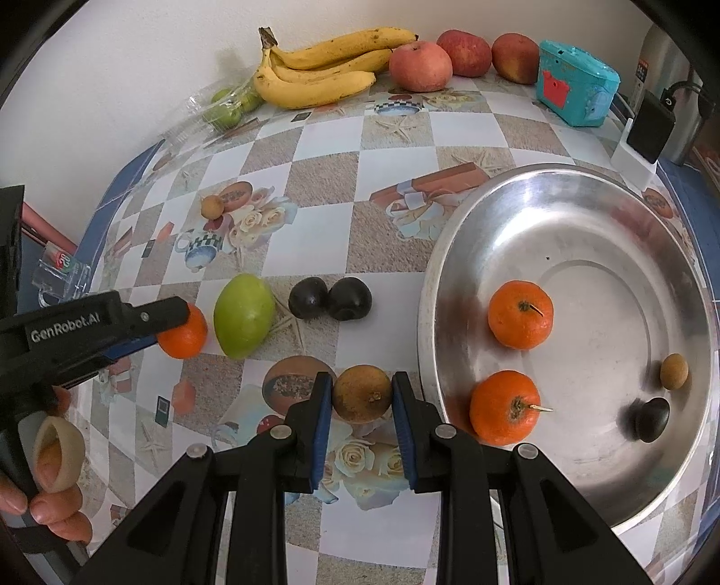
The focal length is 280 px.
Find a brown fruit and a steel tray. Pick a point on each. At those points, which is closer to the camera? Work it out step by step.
Brown fruit: at (361, 393), depth ≈ 10.8 cm
Steel tray: at (585, 216), depth ≈ 14.3 cm
Comparison: 10.8 < 14.3
Closer: brown fruit
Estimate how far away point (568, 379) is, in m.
0.123
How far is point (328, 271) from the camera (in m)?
0.183
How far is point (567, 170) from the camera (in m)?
0.130
